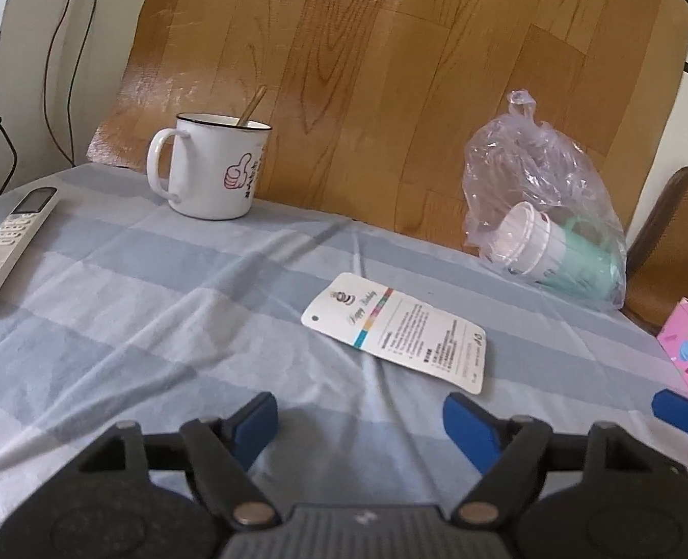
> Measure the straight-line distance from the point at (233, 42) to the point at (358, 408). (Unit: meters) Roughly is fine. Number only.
0.45
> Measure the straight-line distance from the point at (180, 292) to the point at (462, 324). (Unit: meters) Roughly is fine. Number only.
0.18
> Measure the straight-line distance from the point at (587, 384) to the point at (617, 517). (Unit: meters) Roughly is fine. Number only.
0.24
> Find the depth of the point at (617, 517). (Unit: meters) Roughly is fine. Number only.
0.04
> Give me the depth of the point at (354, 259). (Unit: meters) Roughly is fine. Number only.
0.32
